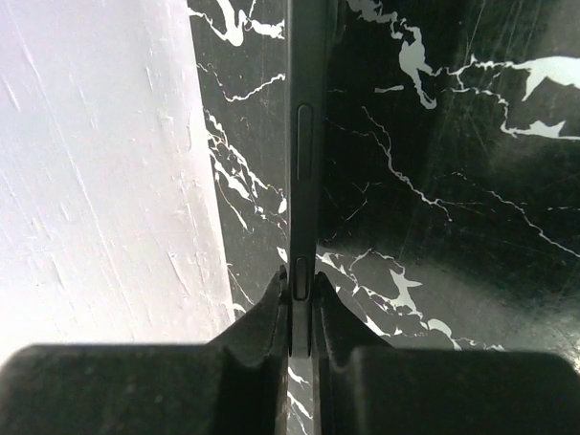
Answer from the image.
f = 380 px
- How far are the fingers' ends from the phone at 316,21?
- 9.6 cm
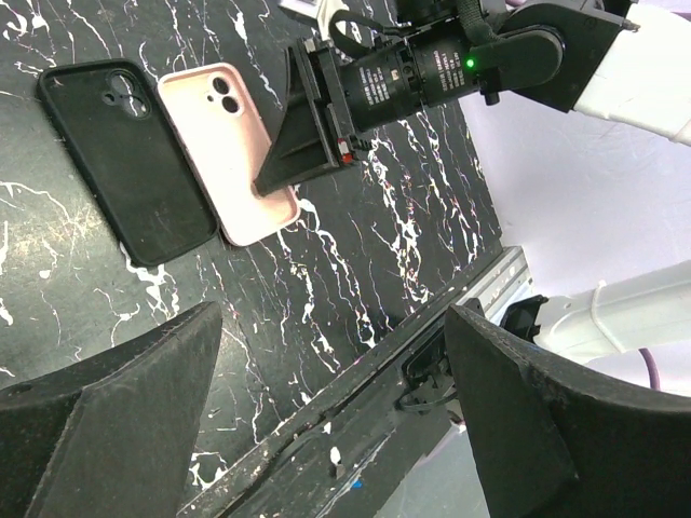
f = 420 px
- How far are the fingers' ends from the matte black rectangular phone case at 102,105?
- 27.1 cm
